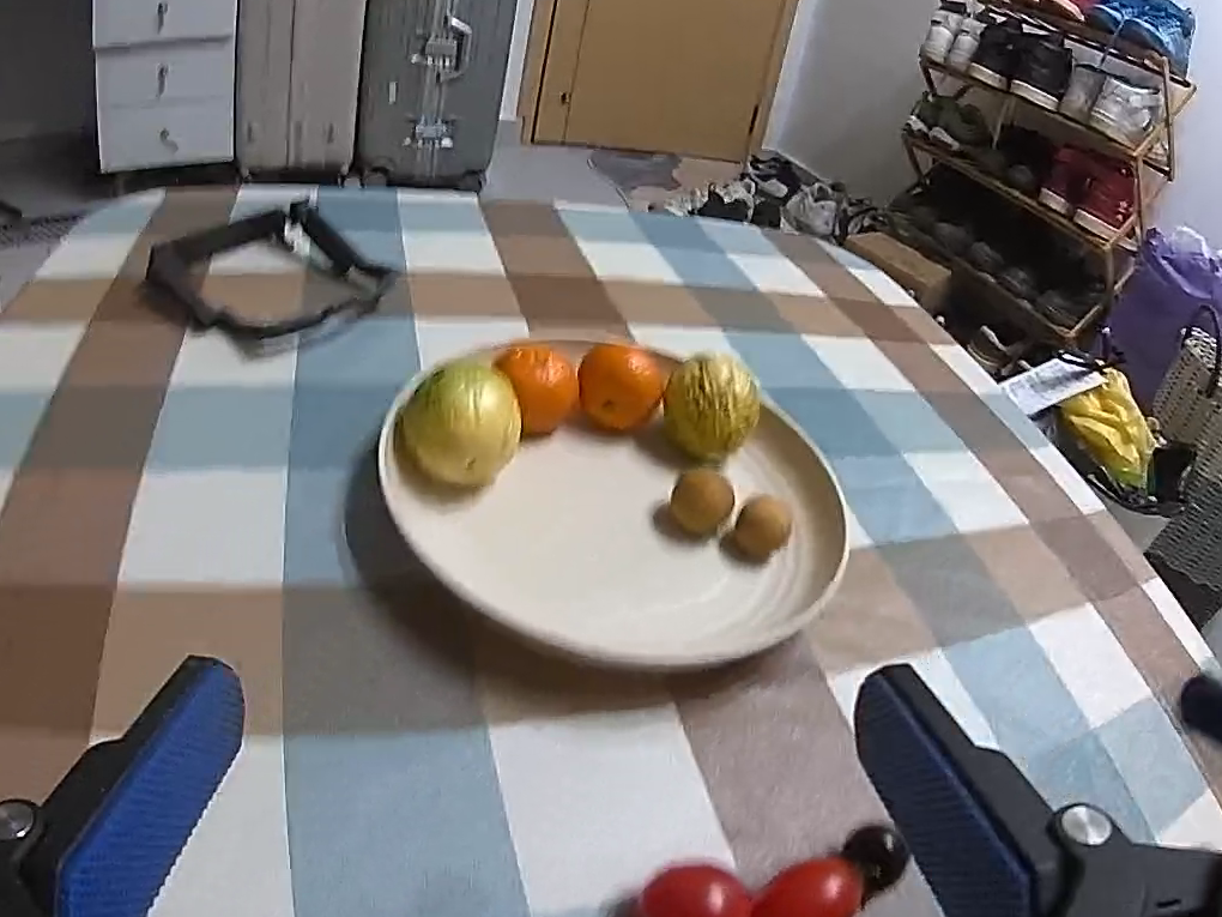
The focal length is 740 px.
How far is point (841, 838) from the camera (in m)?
0.206
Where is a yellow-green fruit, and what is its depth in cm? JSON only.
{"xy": [464, 416], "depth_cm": 27.9}
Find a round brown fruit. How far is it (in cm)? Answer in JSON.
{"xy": [703, 496], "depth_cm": 29.5}
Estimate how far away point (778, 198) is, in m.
2.127
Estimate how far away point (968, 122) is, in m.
1.448
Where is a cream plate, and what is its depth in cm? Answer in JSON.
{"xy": [564, 550], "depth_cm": 28.9}
